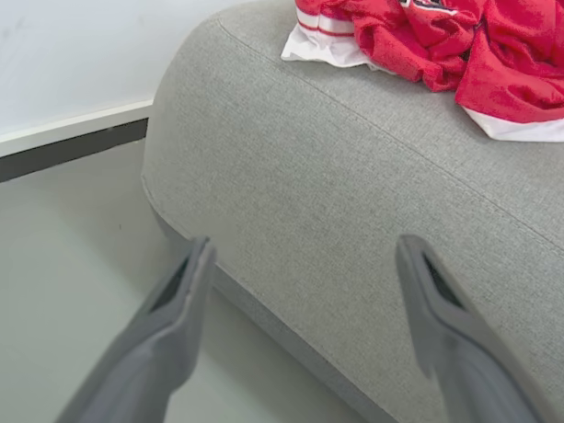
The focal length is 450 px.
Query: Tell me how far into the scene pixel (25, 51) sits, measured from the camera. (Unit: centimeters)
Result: 54.8 centimeters
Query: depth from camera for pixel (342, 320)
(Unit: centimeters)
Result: 40.2 centimeters
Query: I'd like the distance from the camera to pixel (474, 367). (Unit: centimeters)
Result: 7.1 centimeters
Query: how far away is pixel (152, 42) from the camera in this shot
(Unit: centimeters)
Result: 69.1 centimeters
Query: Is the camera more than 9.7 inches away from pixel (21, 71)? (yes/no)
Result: yes
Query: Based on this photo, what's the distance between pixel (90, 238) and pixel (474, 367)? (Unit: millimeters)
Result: 599 millimeters
